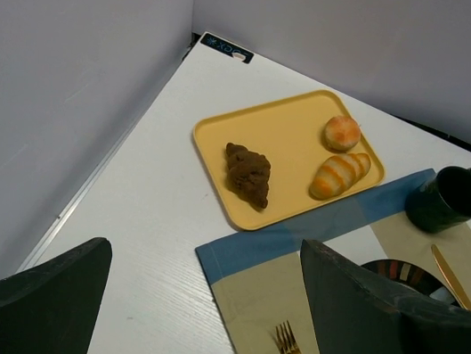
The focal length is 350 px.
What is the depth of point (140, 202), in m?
0.56
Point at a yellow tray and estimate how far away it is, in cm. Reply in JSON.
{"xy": [281, 130], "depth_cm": 64.6}
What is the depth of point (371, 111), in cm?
70.0
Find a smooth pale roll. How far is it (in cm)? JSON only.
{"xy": [343, 170], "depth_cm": 58.7}
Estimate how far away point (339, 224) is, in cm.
58.2
